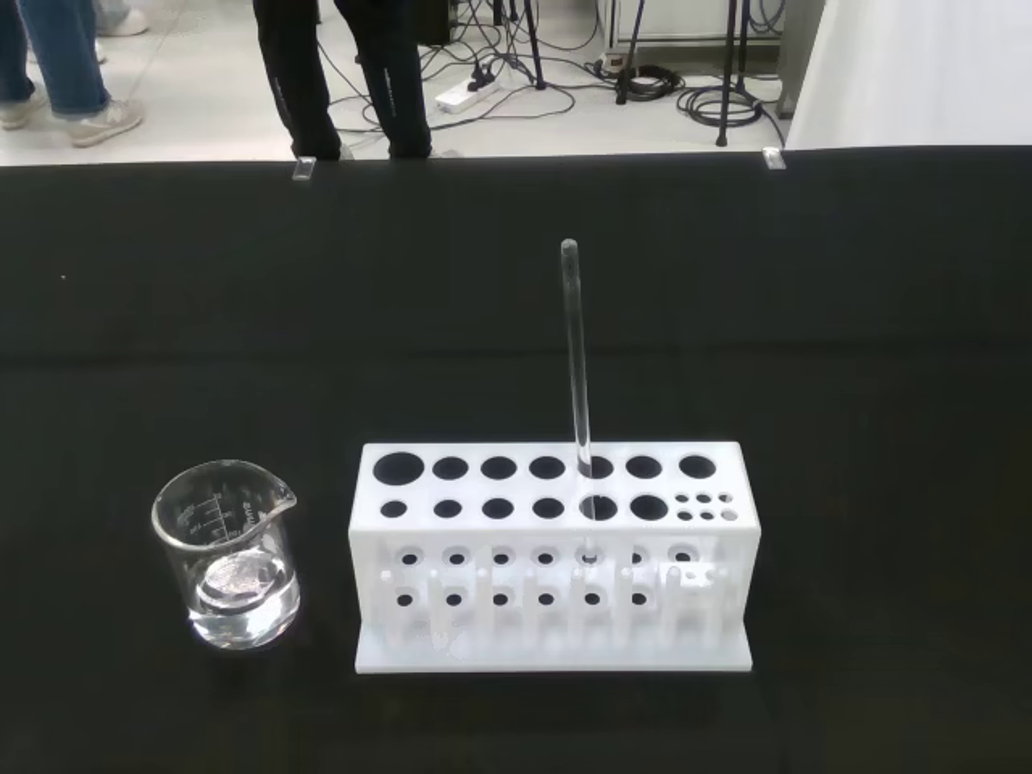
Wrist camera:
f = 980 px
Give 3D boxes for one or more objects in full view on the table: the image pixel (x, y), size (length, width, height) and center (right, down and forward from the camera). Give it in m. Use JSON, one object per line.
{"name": "white test tube rack", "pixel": [470, 557], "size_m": [0.224, 0.097, 0.086], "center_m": [0.021, 0.100, 0.581]}
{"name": "glass beaker", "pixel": [220, 529], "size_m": [0.069, 0.067, 0.097], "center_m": [-0.163, 0.101, 0.576]}

